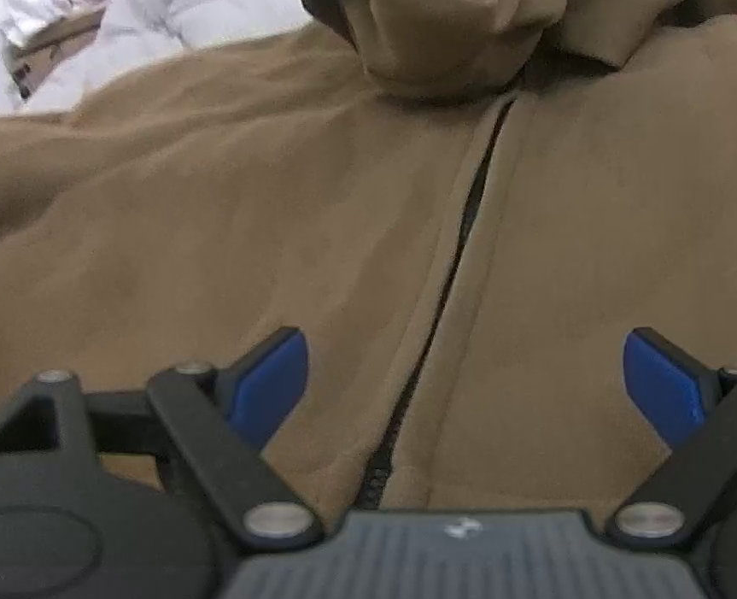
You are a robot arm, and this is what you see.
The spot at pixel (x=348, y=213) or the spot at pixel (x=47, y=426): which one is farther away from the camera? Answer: the spot at pixel (x=348, y=213)
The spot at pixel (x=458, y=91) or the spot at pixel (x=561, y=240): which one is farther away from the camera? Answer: the spot at pixel (x=458, y=91)
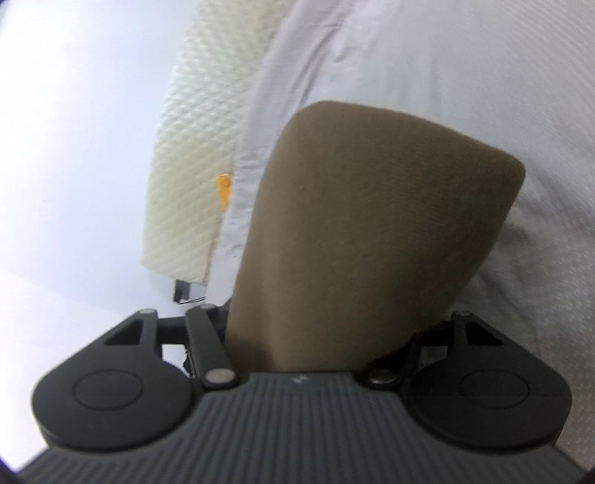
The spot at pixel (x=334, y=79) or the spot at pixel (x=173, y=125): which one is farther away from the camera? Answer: the spot at pixel (x=173, y=125)
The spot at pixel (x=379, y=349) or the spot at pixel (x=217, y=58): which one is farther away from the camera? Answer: the spot at pixel (x=217, y=58)
